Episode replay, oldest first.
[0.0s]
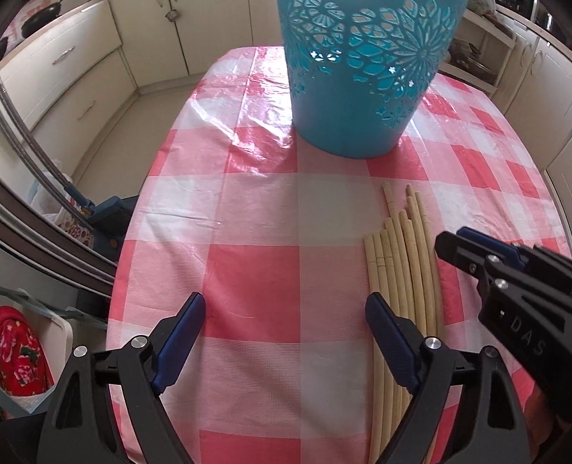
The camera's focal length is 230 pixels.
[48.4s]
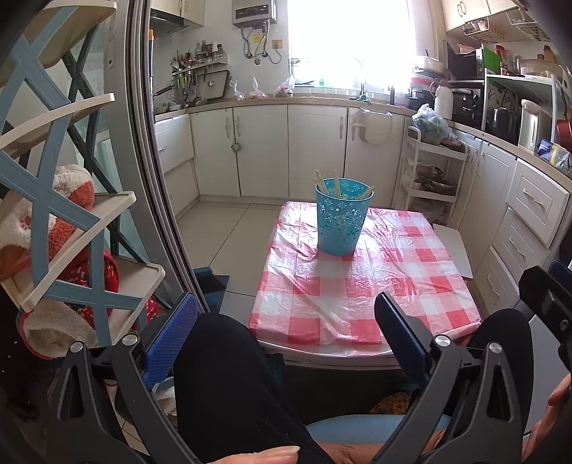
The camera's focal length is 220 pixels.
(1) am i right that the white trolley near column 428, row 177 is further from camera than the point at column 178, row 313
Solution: Yep.
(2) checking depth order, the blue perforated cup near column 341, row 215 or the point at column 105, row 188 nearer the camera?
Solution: The point at column 105, row 188, by the look of it.
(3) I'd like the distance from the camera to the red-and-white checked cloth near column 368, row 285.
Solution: The camera is 43.9 cm from the red-and-white checked cloth near column 368, row 285.
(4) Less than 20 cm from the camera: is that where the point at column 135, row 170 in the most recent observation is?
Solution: Nope.
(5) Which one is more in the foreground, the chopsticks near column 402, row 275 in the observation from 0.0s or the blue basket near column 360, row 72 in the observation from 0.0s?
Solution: The blue basket, it seems.
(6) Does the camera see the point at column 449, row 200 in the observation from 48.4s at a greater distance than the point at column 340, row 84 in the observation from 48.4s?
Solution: Nope.
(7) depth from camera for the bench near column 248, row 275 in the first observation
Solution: Roughly 12.8 cm from the viewpoint.
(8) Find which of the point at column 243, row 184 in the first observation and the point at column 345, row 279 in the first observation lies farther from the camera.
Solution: The point at column 243, row 184 in the first observation lies farther out.
